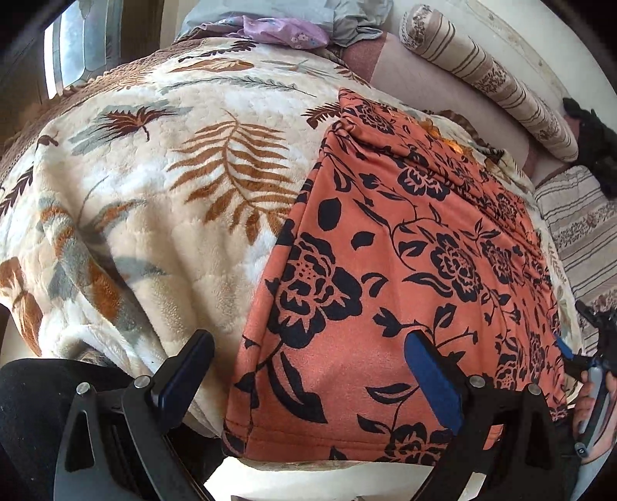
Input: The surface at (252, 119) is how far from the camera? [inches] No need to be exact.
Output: It's roughly 9 in from the lens.
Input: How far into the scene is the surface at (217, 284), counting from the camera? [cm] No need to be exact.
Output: 12 cm, roughly.
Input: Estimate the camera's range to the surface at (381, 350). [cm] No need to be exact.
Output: Maybe 13 cm.
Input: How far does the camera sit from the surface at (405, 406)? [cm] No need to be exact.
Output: Looks like 12 cm.
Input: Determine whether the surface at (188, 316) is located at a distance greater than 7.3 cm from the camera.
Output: Yes.
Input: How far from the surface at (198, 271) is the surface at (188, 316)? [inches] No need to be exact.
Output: Looks like 1 in.
